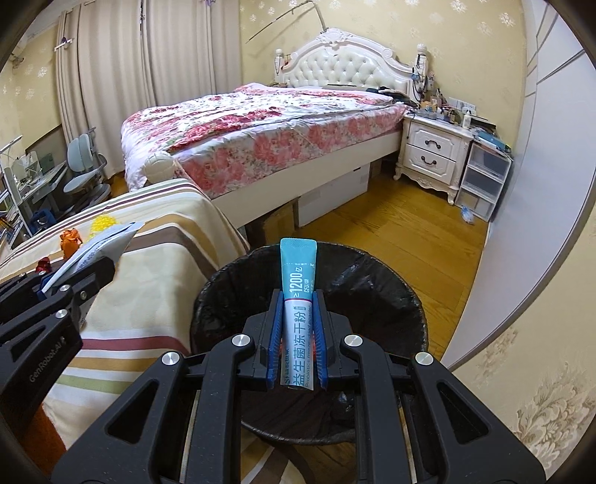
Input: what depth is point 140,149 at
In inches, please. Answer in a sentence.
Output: Measured from the camera, point 140,149 is 25.1 inches away.
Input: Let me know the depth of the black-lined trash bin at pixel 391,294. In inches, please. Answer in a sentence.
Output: Looking through the camera, the black-lined trash bin at pixel 391,294 is about 11.0 inches away.
